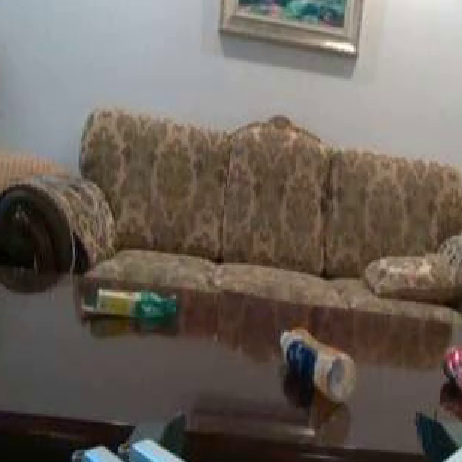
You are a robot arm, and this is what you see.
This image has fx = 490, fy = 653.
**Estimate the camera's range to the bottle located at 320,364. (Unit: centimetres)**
Close to 89 centimetres.

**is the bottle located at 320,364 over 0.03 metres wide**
yes

